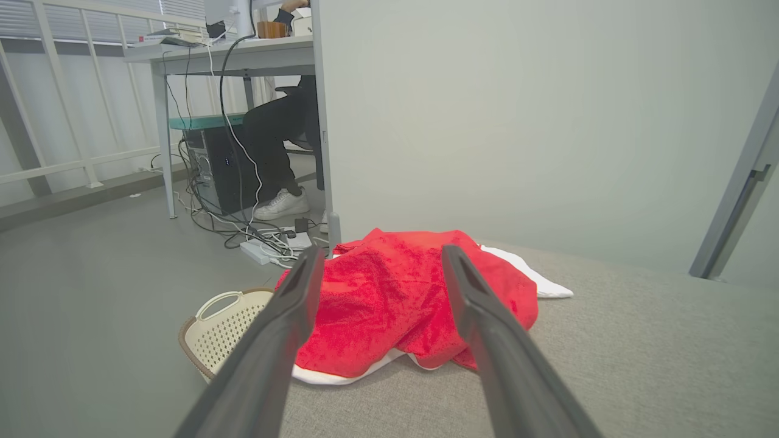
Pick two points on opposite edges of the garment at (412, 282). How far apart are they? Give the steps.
True span ≈ 12.1 cm
Edges: (408, 232), (419, 364)
Span in the image = √((419 - 408)² + (364 - 232)²) = 132 px
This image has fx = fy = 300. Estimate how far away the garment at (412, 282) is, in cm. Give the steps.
Distance from the camera = focal length × true span / span in the image = 300 × 12.1 / 132 = 27.5 cm
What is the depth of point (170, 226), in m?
1.494
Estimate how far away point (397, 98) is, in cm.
77.5
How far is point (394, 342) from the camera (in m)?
0.261
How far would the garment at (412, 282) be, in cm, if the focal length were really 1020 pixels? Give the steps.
Distance from the camera = focal length × true span / span in the image = 1020 × 12.1 / 132 = 93.5 cm
